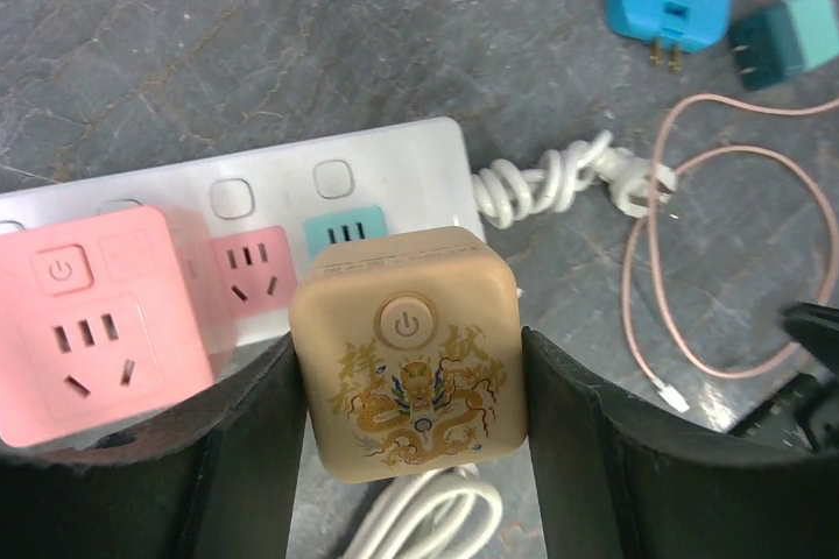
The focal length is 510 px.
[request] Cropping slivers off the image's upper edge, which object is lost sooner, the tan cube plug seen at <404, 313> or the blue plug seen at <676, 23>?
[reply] The blue plug
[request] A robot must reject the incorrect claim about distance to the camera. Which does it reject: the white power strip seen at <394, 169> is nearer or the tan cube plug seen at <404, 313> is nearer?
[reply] The white power strip is nearer
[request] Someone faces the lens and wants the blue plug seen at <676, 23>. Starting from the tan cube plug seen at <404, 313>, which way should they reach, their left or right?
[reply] Left
